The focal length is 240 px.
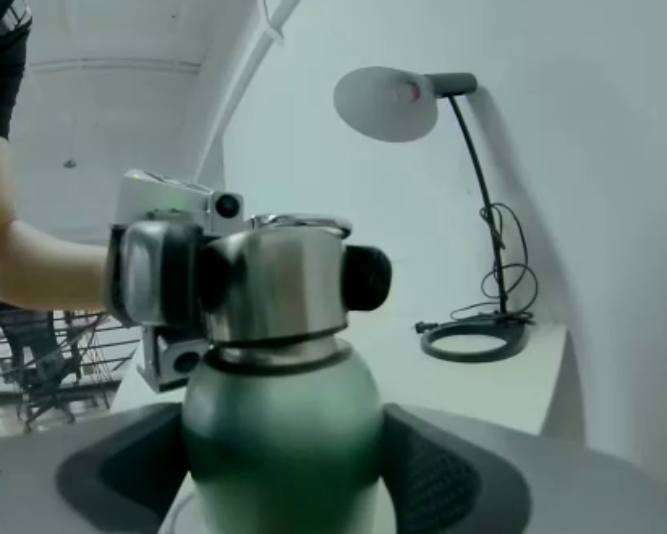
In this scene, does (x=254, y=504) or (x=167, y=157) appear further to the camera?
(x=167, y=157)

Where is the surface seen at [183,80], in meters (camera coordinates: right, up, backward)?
(-1.843, 2.588, -2.467)

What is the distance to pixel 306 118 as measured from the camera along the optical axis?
904 mm

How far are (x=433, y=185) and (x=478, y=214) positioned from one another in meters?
0.125

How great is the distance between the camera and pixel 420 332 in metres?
0.452

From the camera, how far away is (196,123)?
97.77 inches

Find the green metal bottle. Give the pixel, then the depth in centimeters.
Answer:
(280, 406), 6.6 centimeters

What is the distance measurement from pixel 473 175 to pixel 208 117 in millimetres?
2506

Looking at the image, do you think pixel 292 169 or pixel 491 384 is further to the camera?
pixel 292 169

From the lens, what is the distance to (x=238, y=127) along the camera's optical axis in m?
1.544

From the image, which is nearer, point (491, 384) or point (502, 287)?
point (491, 384)

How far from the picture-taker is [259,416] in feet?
0.212

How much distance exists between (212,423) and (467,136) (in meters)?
0.541

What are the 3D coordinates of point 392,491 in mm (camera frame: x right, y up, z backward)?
(31, -94, -83)

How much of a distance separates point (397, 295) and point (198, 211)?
58.0 centimetres

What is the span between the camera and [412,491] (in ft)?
0.239

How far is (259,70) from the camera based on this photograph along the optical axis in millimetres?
1213

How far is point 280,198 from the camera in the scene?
3.669ft
